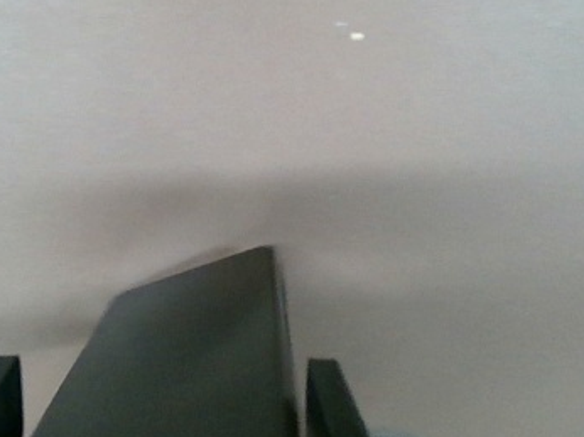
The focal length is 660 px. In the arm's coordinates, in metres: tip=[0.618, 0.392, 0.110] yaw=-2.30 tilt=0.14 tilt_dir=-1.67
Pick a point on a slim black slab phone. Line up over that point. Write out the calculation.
Slim black slab phone: pixel (174, 395)
Going straight down, the gripper lands at: (157, 309)
Error right in the image ~ 0.002 m
Error up in the image ~ -0.010 m
Image right, in the arm's axes = (cos(yaw), sin(yaw)) = (cos(-2.30), sin(-2.30)) = (-0.666, -0.746)
Image up, in the arm's axes = (-sin(yaw), cos(yaw)) = (0.746, -0.666)
Move = error right * image right + error up * image up = 0.002 * (-0.666, -0.746) + (-0.010) * (0.746, -0.666) = (-0.009, 0.005) m
New position = tip + move = (0.618, 0.392) + (-0.009, 0.005) = (0.609, 0.397) m
Distance to move = sqrt((-0.009)**2 + 0.005**2) = 0.010 m
Already lined up (within 0.02 m)? 0.010 < 0.02, so yes
